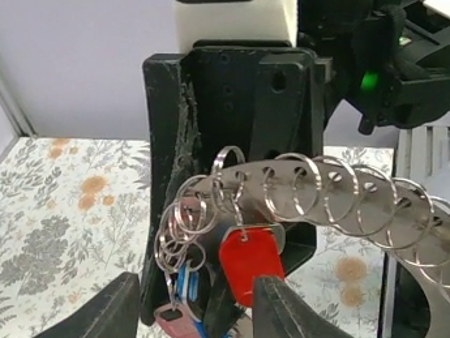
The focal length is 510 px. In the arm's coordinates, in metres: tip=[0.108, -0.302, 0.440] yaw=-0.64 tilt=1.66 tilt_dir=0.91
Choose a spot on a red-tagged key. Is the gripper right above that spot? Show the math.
Red-tagged key: pixel (252, 265)
Going straight down, the gripper lands: below the image
Gap right in the image ≈ 0.016 m
Gap up in the image ≈ 0.028 m
Image right, in the arm's axes = (cos(yaw), sin(yaw)) = (cos(-0.64), sin(-0.64)) = (0.802, -0.597)
Image up, in the arm's axes = (-sin(yaw), cos(yaw)) = (0.597, 0.802)
Move = gap right × image right + gap up × image up = 0.016 × (0.802, -0.597) + 0.028 × (0.597, 0.802) = (0.030, 0.013) m
Target = tip + move = (0.108, -0.302) + (0.030, 0.013) = (0.138, -0.289) m
Length of the move = √(0.030² + 0.013²) = 0.033 m
Lined up (within 0.02 m)? 0.033 ≥ 0.02, so no
